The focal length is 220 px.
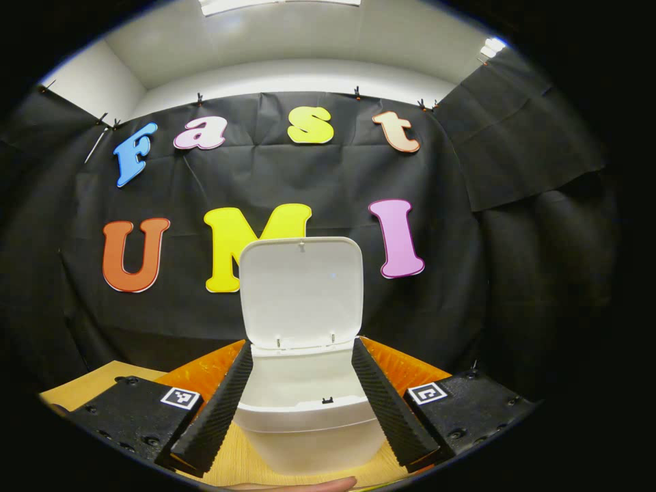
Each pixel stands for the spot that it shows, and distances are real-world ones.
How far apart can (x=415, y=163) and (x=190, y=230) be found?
85.0 centimetres

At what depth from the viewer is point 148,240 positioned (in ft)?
1.736

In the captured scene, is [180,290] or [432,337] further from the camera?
[432,337]

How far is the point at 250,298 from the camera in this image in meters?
0.287

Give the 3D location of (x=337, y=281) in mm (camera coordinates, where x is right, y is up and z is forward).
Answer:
(14, -57, 308)

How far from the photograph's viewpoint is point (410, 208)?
71.1cm

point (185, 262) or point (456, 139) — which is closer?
point (185, 262)

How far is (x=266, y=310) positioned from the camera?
29.1 centimetres

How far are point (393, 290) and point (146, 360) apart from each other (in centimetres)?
87.3

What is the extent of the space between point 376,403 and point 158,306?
2.250 feet

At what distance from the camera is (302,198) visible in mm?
670

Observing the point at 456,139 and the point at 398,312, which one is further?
the point at 456,139

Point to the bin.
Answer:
(305,410)

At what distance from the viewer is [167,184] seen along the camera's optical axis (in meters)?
0.579

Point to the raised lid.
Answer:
(300, 290)

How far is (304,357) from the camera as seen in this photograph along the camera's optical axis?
291 millimetres

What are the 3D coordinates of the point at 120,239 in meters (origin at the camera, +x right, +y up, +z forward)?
(-0.699, 0.031, 0.490)

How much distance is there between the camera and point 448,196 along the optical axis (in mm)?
727

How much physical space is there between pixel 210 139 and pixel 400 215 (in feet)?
2.488
